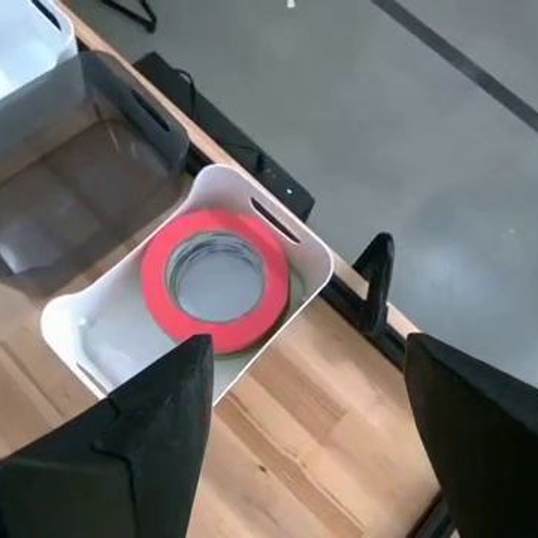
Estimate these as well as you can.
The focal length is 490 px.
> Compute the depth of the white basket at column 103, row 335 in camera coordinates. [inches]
Approx. 16.5 in
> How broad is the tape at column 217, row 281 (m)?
Approx. 0.120 m
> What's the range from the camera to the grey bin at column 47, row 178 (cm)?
Approx. 46.8 cm
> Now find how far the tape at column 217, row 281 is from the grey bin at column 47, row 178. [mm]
Approx. 199 mm
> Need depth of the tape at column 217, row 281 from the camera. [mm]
Approx. 433 mm
